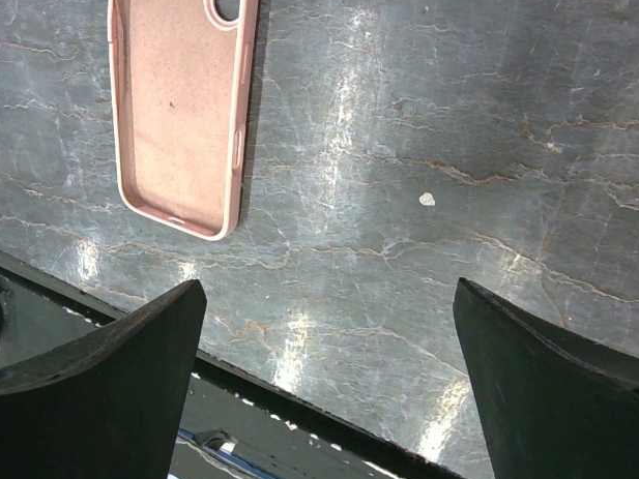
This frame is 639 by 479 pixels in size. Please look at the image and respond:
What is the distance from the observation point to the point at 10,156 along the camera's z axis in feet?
0.996

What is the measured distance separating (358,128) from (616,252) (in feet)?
0.396

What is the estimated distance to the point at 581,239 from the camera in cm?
18.2

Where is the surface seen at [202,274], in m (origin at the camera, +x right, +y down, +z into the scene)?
(-0.071, 0.021, 0.274)

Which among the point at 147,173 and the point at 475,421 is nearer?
the point at 475,421

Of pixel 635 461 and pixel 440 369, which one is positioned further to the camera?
pixel 440 369

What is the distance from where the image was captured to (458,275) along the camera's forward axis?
0.687 feet

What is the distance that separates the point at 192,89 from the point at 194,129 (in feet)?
0.066

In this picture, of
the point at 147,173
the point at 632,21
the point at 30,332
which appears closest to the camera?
the point at 632,21

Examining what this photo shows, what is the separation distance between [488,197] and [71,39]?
0.771 feet

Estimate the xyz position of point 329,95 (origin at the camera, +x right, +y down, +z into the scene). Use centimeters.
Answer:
(0.5, -6.5, 20.2)

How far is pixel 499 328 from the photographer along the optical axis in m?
0.107

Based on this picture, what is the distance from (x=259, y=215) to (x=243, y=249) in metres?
0.025

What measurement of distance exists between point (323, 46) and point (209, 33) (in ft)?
0.188

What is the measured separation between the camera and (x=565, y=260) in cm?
18.7

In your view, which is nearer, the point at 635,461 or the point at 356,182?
the point at 635,461

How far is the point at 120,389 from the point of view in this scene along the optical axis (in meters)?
0.091

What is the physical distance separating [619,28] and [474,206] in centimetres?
8.2

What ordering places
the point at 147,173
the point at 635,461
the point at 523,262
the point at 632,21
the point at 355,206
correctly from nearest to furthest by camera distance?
the point at 635,461
the point at 632,21
the point at 523,262
the point at 355,206
the point at 147,173

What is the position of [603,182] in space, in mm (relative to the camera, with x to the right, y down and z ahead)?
(112, -22, 171)

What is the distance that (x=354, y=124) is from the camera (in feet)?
0.663

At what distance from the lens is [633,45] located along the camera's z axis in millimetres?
152

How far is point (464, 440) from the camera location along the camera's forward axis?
9.59 inches
